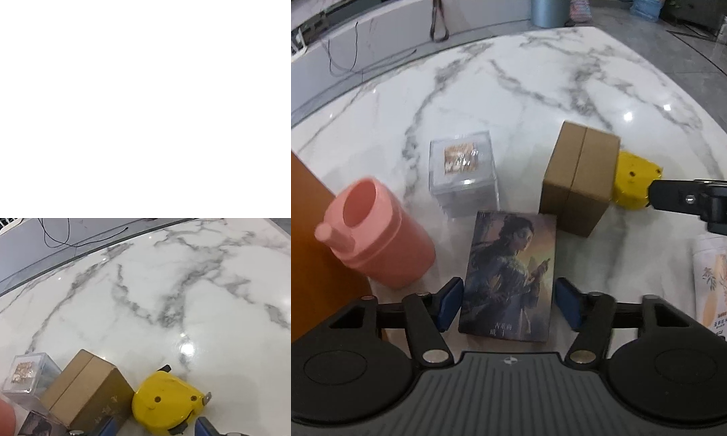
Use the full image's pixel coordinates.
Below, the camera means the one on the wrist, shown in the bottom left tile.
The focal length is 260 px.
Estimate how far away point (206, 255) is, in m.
0.34
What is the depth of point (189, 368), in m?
0.24
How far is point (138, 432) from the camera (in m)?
0.22
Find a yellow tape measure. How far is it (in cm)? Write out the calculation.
Position in the image: (166, 410)
Endpoints: (148, 431), (183, 380)
Size in pixels = sqrt((183 - 148)^2 + (431 - 380)^2) = 62 px
Real size ≈ 5.0 cm
Depth = focal length * real size / size in pixels = 260 * 5.0 / 62 = 21.0 cm
